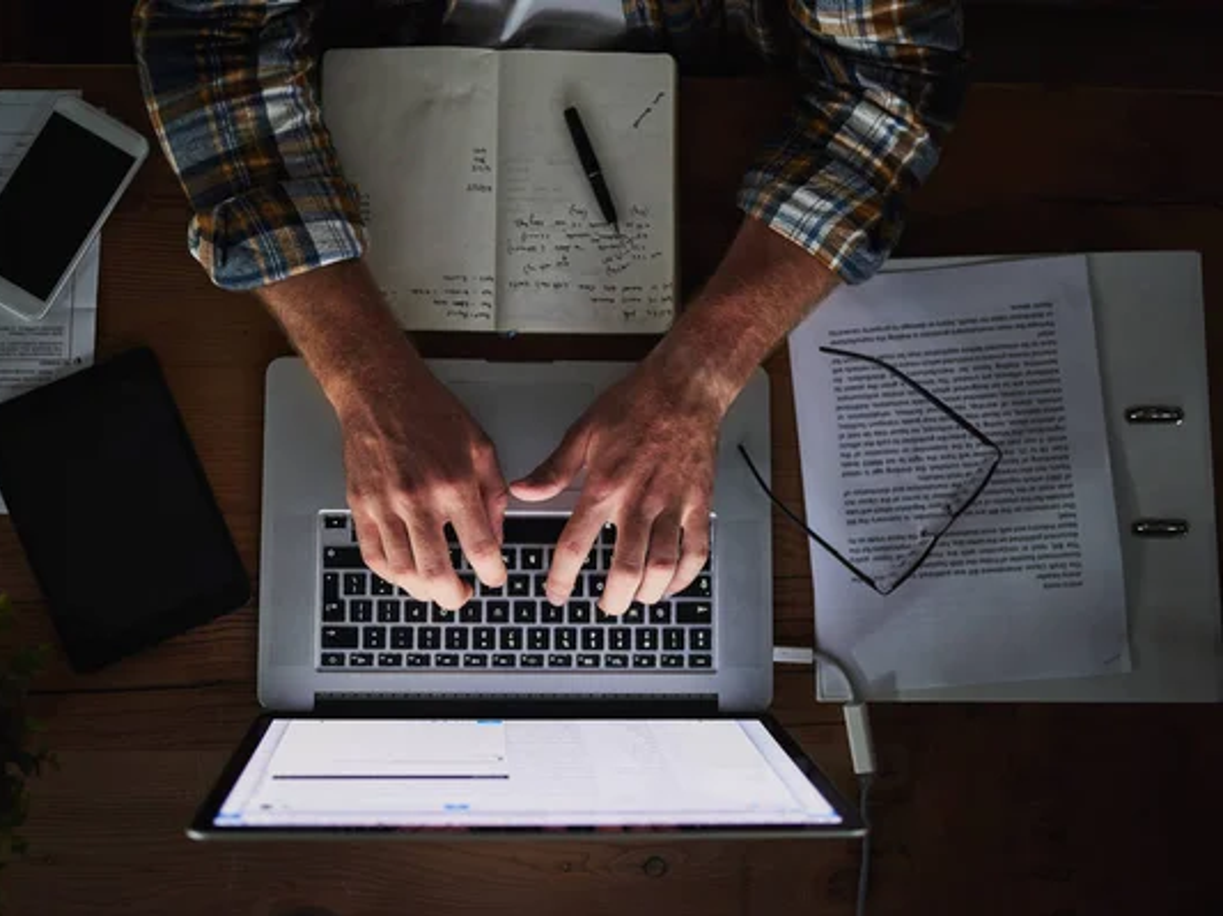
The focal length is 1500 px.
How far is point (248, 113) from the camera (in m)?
1.05
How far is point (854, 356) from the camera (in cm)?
109.7
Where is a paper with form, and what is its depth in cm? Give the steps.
Location: (905, 460)
Endpoints: (941, 272), (983, 680)
Size in pixels = sqrt((983 - 941)^2 + (680 - 272)^2) = 410 px
Actual size ≈ 29.8 cm
Depth = focal length * actual size / size in pixels = 1500 * 29.8 / 410 = 109.0 cm
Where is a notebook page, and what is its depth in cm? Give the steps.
Location: (565, 205)
Endpoints: (586, 53), (586, 331)
Size in pixels = 331 - 53 = 278 px
Actual size ≈ 20.3 cm
Depth = focal length * actual size / size in pixels = 1500 * 20.3 / 278 = 109.5 cm
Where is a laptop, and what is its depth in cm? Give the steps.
Location: (510, 657)
Endpoints: (262, 625), (772, 694)
Size in pixels = sqrt((772 - 262)^2 + (694 - 625)^2) = 515 px
Actual size ≈ 36.3 cm
Depth = focal length * actual size / size in pixels = 1500 * 36.3 / 515 = 105.7 cm
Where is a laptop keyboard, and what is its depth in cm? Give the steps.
Location: (505, 614)
Endpoints: (322, 604), (712, 627)
Size in pixels = sqrt((712 - 322)^2 + (627 - 604)^2) = 391 px
Actual size ≈ 27.7 cm
Depth = focal length * actual size / size in pixels = 1500 * 27.7 / 391 = 106.3 cm
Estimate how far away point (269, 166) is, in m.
1.05
